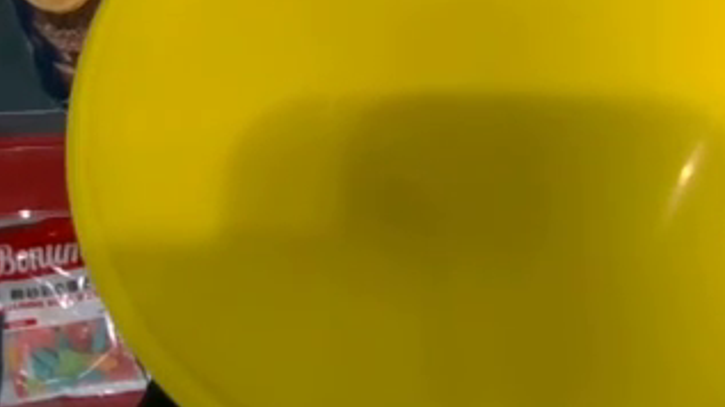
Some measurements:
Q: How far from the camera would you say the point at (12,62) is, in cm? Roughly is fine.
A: 34 cm.
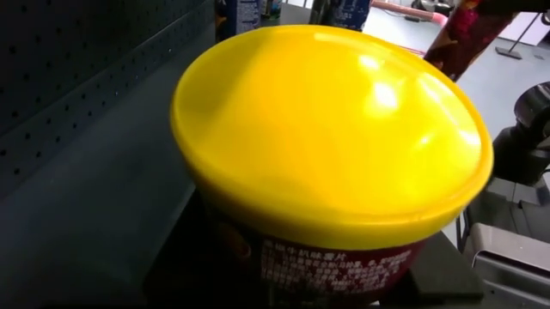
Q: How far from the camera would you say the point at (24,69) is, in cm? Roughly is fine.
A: 24 cm.
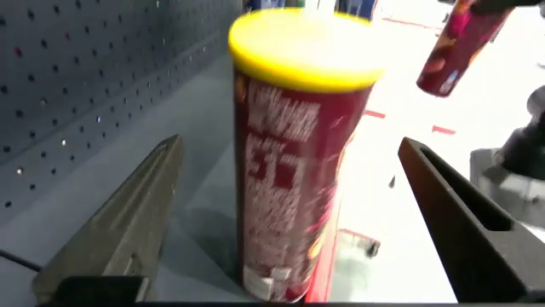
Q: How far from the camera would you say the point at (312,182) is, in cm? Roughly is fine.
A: 14 cm.
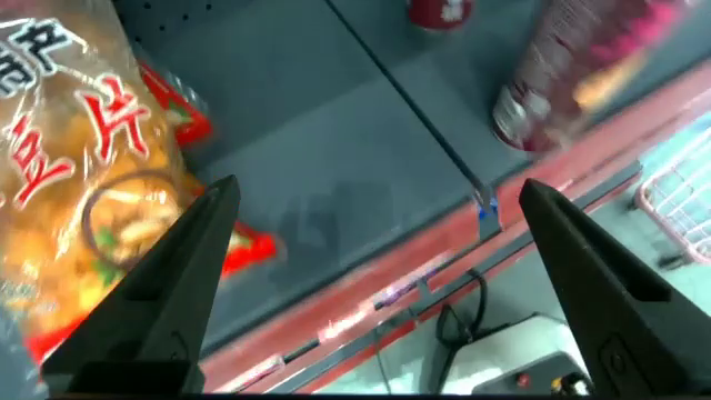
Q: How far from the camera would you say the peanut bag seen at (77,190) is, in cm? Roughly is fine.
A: 21 cm.
